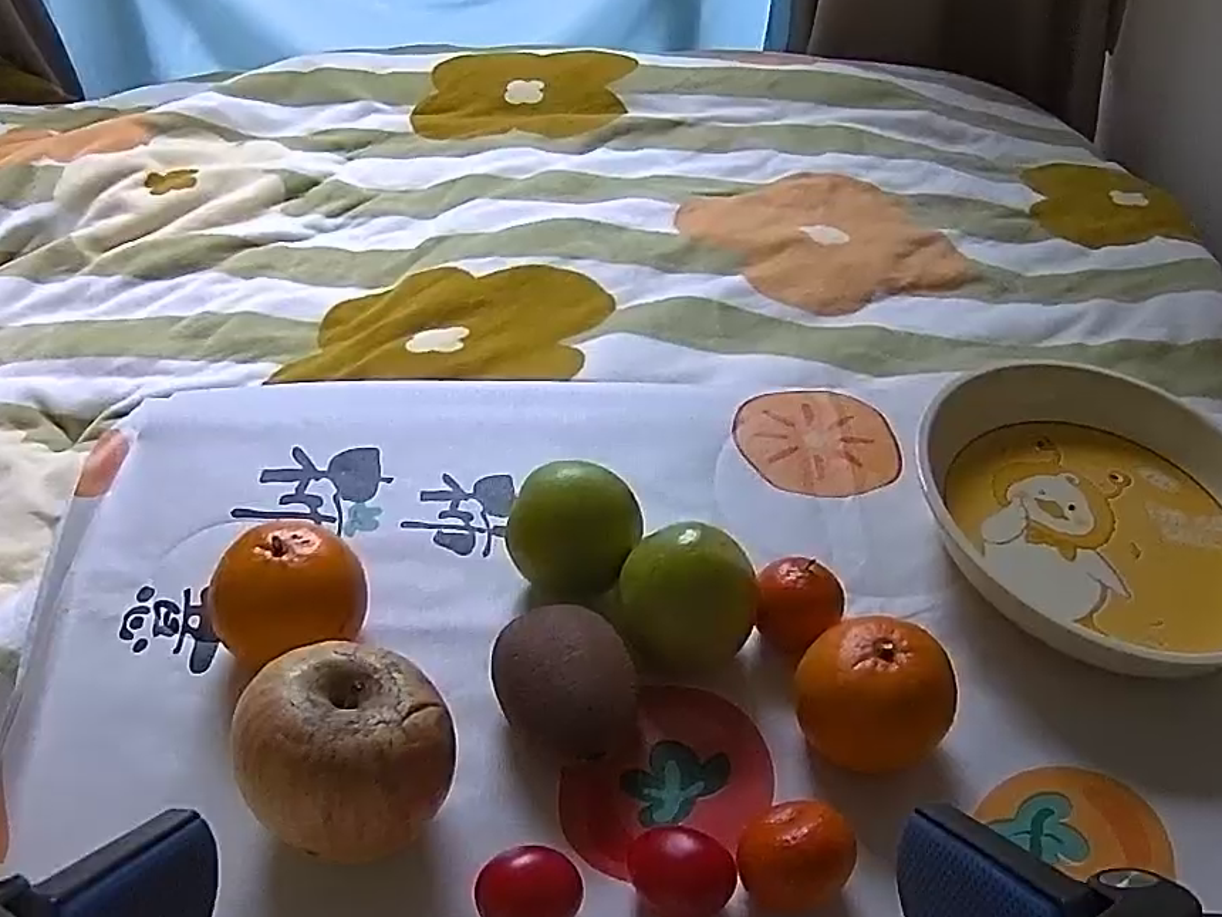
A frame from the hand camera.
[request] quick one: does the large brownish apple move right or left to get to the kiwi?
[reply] Right
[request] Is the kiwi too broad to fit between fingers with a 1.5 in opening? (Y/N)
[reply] Y
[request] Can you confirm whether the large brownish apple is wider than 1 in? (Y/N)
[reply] Y
